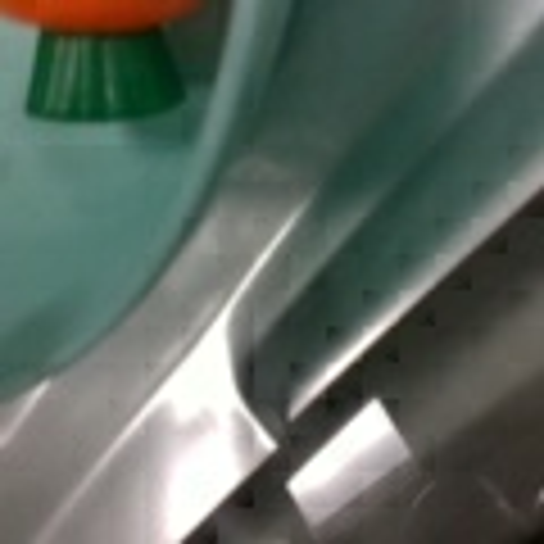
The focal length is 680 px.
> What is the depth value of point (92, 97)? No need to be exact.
Around 3 in
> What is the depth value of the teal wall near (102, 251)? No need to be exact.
Around 3 in
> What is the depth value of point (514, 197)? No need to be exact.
Around 3 in
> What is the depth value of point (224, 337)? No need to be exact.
Around 5 in
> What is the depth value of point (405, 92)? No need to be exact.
Around 4 in
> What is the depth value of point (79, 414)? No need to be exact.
Around 5 in
